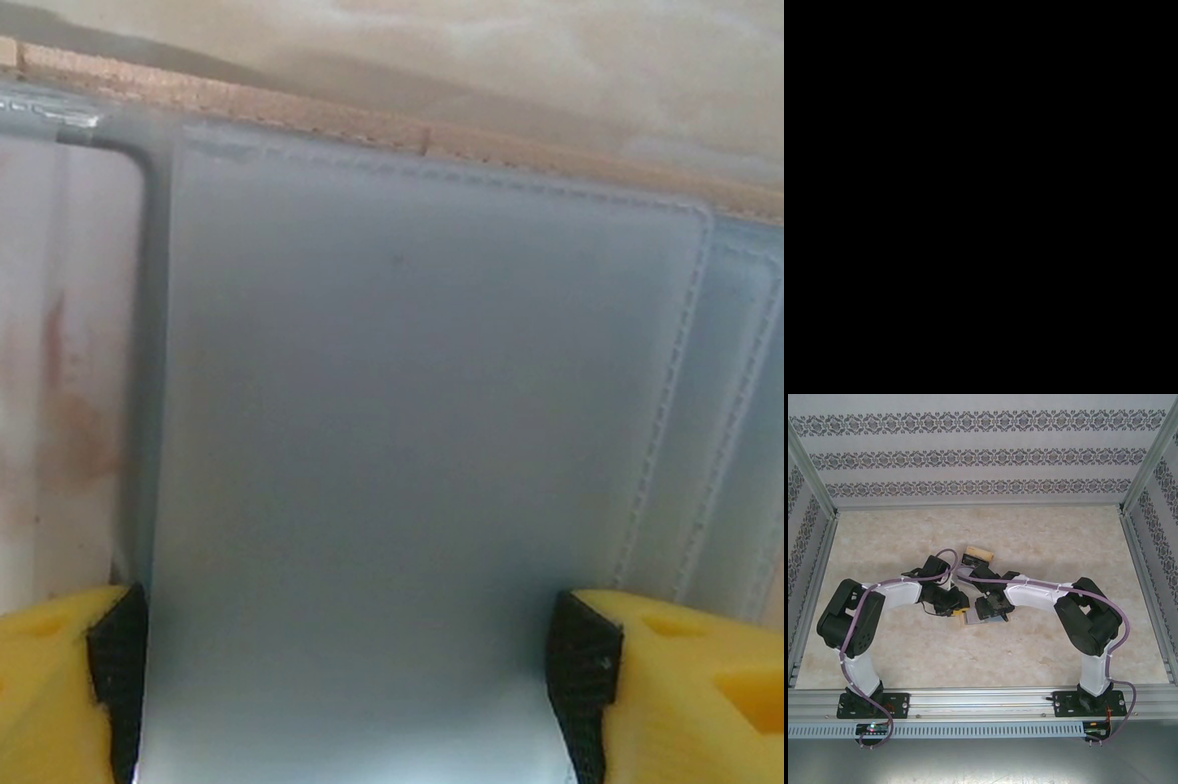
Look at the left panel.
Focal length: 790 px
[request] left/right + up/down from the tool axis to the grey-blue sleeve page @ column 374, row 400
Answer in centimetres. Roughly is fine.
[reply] right: 0 centimeters / up: 3 centimeters
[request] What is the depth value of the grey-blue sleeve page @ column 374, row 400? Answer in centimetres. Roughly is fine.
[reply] approximately 8 centimeters
